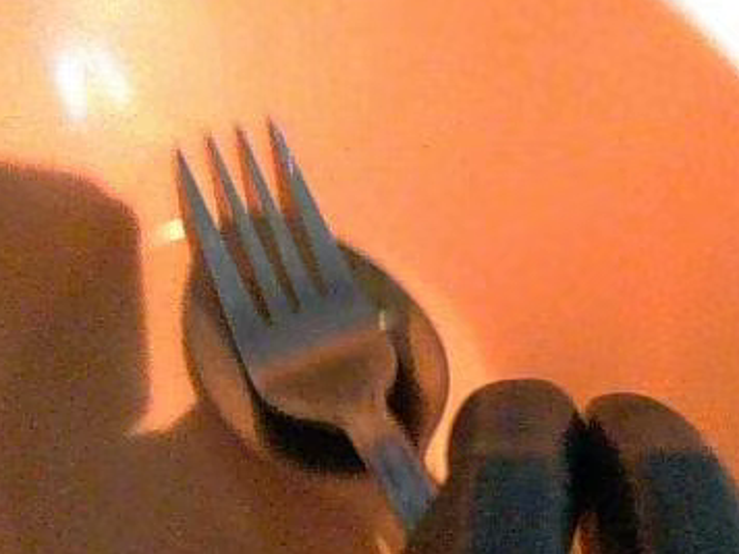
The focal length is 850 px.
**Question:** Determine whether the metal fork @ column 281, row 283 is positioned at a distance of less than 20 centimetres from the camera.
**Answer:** yep

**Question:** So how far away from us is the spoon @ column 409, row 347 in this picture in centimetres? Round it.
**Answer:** 16

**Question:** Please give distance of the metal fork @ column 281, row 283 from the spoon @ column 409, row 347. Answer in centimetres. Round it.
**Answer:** 3

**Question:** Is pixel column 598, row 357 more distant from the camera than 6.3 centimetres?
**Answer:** yep

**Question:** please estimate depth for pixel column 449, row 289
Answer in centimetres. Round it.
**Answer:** 17

